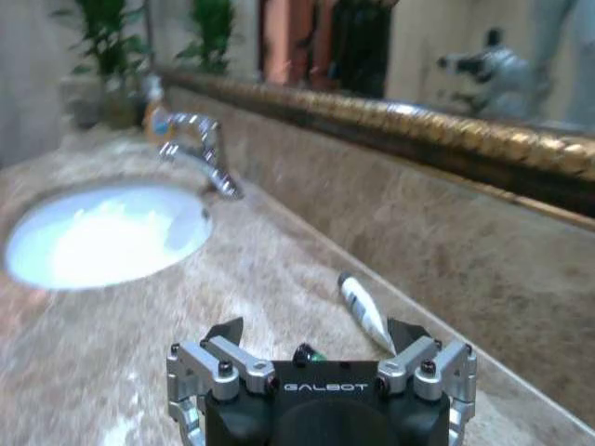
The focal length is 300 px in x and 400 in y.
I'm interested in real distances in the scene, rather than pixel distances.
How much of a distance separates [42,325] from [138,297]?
0.314 feet

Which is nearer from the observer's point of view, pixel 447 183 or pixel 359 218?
pixel 447 183

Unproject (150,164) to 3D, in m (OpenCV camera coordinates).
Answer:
(-0.420, -0.137, 0.844)

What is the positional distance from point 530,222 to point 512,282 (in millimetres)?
47

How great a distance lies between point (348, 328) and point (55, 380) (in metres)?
0.291

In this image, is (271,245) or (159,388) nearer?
(159,388)

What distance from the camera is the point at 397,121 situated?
1.179 feet

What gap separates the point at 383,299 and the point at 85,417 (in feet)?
1.068

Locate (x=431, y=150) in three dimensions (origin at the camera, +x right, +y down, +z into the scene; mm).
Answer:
(149, -67, 340)

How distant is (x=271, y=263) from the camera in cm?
45.4

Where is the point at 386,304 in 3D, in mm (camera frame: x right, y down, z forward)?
(111, 72, 388)

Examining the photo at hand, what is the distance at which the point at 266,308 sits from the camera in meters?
0.371

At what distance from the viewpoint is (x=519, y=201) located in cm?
28.0

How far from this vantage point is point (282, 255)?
475 mm

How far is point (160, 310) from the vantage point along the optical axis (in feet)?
1.179

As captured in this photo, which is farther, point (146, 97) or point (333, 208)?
point (146, 97)

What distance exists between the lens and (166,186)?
0.767 metres

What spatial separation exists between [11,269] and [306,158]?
45.2 cm

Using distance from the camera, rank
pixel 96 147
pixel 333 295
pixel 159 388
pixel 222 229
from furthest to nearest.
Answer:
pixel 96 147
pixel 222 229
pixel 333 295
pixel 159 388

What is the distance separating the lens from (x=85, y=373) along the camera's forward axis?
0.933 feet

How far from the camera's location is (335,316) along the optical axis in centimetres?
36.4

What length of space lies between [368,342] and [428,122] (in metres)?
0.192

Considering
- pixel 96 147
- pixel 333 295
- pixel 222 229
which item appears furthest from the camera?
pixel 96 147
